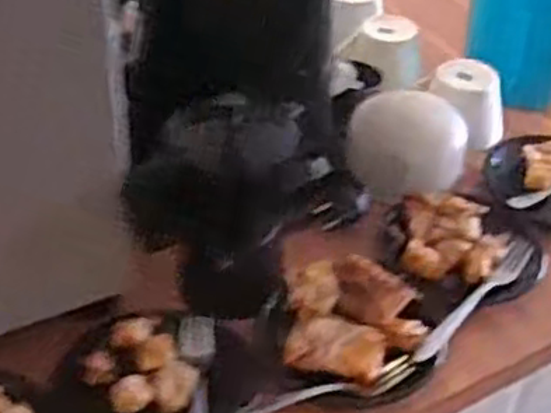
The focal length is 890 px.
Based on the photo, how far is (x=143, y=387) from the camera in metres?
0.640

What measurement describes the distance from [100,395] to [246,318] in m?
0.126

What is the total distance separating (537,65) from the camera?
3.072 feet

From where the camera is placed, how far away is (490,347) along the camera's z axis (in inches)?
27.27

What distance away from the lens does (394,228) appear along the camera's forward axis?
78.4 centimetres

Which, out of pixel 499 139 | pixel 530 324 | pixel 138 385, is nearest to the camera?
pixel 138 385

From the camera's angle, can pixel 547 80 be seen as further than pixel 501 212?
Yes

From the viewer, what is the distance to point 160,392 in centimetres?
63.7

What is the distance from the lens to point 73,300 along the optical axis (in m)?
0.702

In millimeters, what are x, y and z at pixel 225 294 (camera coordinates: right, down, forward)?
(-40, 69, 701)

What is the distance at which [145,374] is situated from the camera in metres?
0.644

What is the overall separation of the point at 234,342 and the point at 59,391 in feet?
0.441

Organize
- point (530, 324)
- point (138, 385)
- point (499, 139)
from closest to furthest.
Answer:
1. point (138, 385)
2. point (530, 324)
3. point (499, 139)

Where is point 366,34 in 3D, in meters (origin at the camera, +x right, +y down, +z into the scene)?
(0.098, -0.186, 0.950)

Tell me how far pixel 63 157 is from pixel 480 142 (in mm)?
417

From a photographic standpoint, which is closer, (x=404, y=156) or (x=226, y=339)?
(x=226, y=339)

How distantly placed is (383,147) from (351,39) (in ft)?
0.617

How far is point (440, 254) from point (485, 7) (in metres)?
0.321

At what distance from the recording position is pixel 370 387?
2.107 ft

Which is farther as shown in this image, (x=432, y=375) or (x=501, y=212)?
(x=501, y=212)

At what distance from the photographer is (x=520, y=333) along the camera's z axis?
703 millimetres

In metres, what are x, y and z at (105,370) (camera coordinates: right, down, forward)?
(-0.122, 0.118, 0.647)

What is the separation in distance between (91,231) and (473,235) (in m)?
0.319
